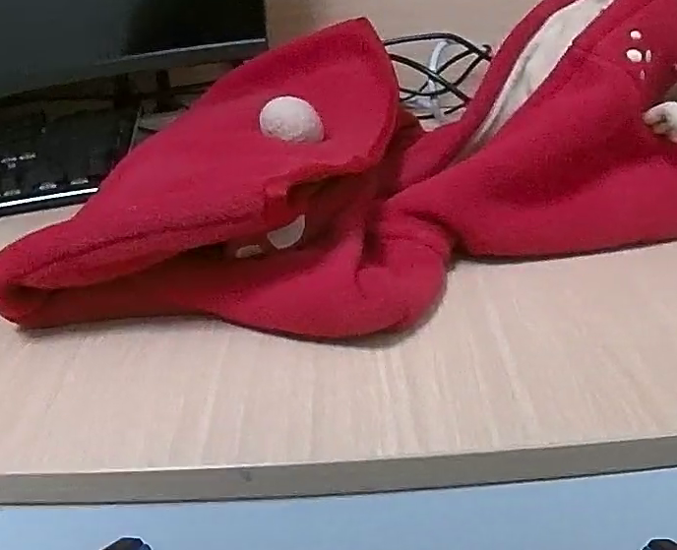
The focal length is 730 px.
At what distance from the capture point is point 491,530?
0.276m

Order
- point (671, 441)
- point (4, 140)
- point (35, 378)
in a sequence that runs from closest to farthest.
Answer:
point (671, 441)
point (35, 378)
point (4, 140)

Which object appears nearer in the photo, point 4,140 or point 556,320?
point 556,320

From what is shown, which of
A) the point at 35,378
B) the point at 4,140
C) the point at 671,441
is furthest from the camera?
the point at 4,140

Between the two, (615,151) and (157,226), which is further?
(615,151)

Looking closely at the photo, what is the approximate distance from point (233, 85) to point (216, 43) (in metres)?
0.053

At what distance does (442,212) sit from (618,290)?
102 millimetres

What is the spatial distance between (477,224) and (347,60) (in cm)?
22.4

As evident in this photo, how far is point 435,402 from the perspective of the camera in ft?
0.955

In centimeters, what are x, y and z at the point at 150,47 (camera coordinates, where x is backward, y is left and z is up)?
(-60.6, 16.5, 20.1)

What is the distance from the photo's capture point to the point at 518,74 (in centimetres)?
43.3

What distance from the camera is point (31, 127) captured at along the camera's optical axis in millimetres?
629

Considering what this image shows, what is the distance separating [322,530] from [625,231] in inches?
9.89

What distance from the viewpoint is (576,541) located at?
27.9cm

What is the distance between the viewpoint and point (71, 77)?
0.612m

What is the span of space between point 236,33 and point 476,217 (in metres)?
0.323

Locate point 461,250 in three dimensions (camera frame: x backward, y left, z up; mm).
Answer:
(-403, -68, 14)

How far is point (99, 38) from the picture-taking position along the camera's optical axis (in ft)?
1.971

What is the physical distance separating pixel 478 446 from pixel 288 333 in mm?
112

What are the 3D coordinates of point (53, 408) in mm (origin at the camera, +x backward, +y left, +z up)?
(-305, 128, -56)

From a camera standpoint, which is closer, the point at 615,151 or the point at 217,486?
the point at 217,486

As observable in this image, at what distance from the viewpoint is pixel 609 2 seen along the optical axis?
0.393m

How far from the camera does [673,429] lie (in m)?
0.264
